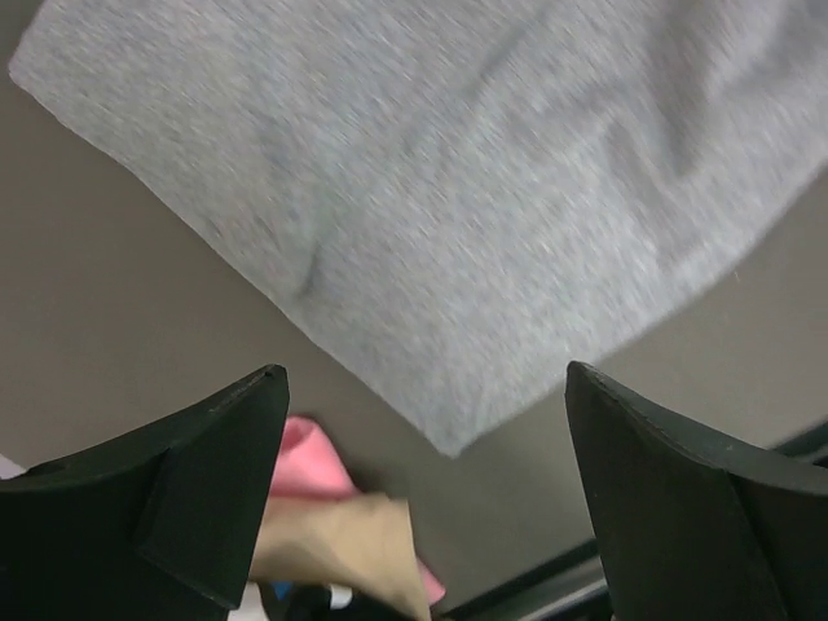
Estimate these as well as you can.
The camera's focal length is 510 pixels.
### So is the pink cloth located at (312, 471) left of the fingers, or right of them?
Left.

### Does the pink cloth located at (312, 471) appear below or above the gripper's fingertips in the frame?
Below.

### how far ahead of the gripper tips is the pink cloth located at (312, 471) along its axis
Around 1.4 inches.

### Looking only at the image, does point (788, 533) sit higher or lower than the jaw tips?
Lower.

